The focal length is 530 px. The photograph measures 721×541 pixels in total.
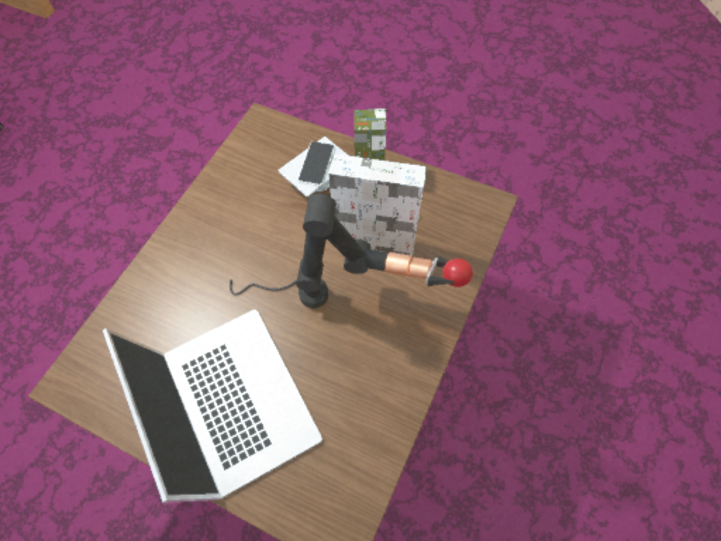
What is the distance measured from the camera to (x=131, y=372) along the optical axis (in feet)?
3.321

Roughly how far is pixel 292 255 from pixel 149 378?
1.517 ft

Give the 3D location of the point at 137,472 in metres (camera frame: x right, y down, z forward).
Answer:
(-0.777, 0.702, 1.799)

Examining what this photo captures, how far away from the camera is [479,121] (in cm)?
254.9

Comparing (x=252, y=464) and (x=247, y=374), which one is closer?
(x=252, y=464)

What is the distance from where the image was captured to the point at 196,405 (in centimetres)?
115.9

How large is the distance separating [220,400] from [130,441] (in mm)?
211

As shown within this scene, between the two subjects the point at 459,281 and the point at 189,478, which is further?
the point at 459,281

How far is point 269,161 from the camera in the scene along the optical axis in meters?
1.502

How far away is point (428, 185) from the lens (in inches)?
57.30

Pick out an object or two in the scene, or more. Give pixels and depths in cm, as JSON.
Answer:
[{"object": "phone", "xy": [316, 164], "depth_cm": 140.3}, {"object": "box", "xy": [378, 200], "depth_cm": 115.4}, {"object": "laptop", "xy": [213, 409], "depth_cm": 115.5}]

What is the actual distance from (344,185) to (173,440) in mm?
621

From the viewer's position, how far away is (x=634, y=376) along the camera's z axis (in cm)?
195.0

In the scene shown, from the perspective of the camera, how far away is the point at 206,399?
1.164m

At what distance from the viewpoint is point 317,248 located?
3.449 ft

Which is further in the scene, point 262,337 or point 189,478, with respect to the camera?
point 262,337

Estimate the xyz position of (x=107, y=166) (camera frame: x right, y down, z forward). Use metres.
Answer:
(-1.188, -0.486, 2.444)

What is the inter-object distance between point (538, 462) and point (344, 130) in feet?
5.461
